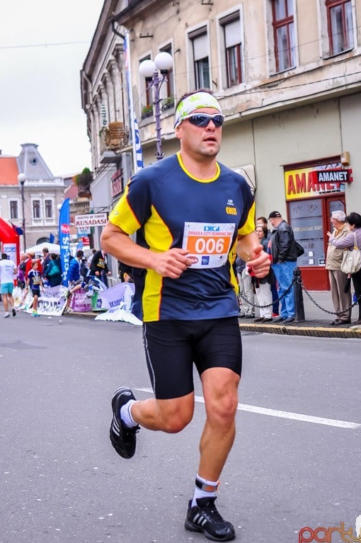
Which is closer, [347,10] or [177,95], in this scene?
[347,10]

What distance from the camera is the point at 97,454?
5.69 m

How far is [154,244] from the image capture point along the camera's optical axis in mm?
4071

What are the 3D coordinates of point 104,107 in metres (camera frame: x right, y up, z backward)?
(-3.58, 7.69, -40.77)

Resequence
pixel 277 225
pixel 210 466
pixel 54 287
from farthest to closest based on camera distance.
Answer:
1. pixel 54 287
2. pixel 277 225
3. pixel 210 466

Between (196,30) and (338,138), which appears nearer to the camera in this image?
(338,138)

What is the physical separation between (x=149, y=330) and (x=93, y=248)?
52046 mm

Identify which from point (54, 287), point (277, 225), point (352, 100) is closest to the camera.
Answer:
point (277, 225)

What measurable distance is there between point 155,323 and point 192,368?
275 mm

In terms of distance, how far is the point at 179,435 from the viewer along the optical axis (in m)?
6.19

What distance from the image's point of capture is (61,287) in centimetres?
2350

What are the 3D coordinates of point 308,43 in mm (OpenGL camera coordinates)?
(3136, 5595, -21143)

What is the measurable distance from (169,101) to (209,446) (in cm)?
2497

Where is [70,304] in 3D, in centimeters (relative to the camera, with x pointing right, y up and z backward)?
(-288, -85, -2283)

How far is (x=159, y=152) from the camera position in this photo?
754 inches

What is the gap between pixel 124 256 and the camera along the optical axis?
4.02 m

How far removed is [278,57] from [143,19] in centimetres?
870

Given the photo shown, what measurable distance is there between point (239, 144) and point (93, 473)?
19.8 m

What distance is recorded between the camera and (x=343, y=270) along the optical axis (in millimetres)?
13453

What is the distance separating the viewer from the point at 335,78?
65.6 ft

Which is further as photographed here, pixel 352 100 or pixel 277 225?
pixel 352 100

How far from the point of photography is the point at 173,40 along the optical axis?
89.7 feet

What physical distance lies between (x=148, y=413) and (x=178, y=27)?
24302 millimetres
